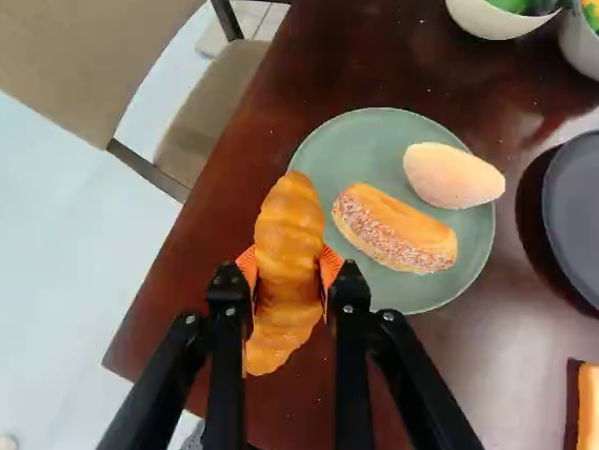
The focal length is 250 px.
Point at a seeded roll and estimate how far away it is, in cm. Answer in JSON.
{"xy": [395, 232], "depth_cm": 25.3}
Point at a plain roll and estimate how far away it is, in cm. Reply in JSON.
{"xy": [453, 174], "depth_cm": 27.5}
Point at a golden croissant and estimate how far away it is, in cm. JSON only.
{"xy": [291, 228], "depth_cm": 15.9}
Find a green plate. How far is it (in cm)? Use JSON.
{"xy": [363, 136], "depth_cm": 33.4}
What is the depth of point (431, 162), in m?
0.28
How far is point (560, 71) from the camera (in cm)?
36.4
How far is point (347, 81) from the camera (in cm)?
36.2
